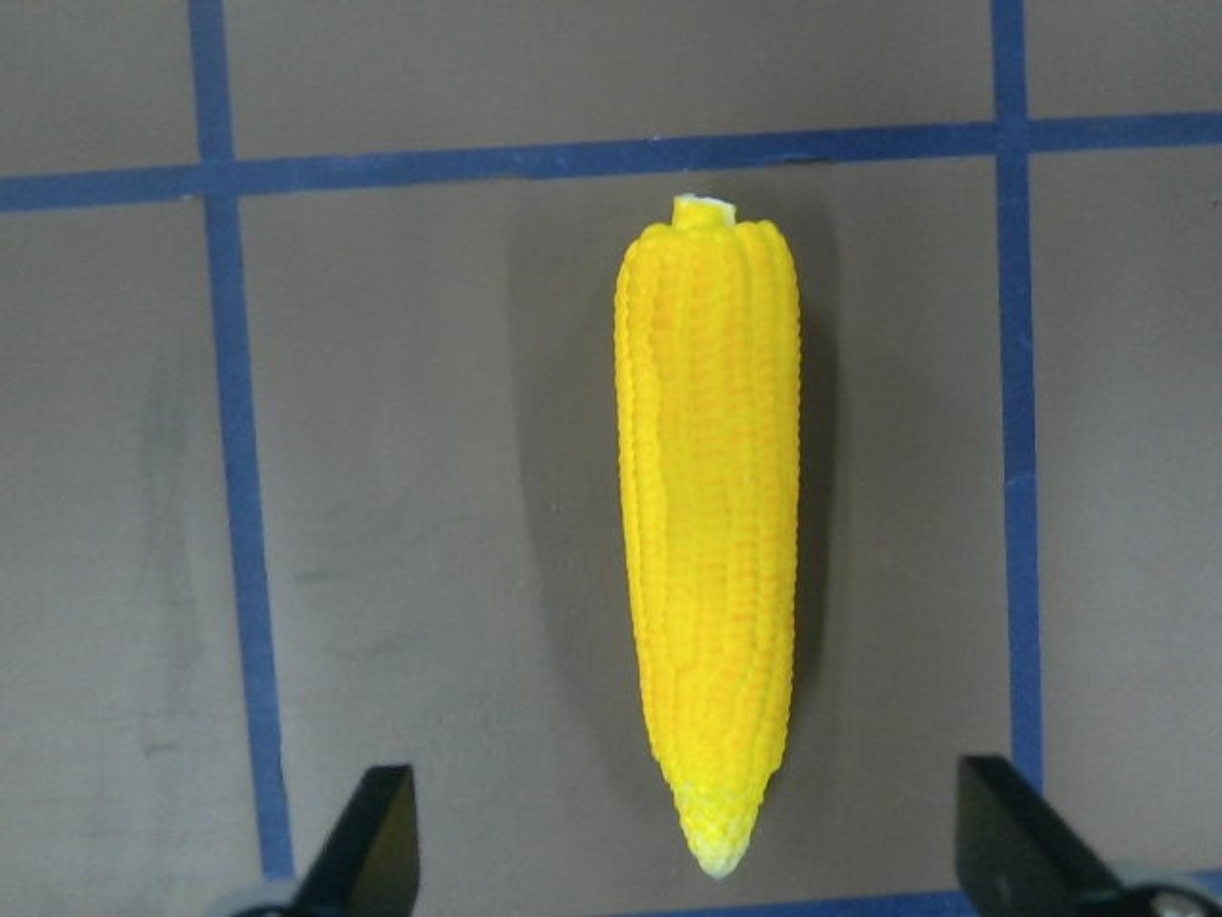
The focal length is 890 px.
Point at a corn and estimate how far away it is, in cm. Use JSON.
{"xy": [707, 291], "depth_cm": 22.4}
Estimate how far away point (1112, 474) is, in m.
0.270
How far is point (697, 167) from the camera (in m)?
0.259
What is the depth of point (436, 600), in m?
0.268
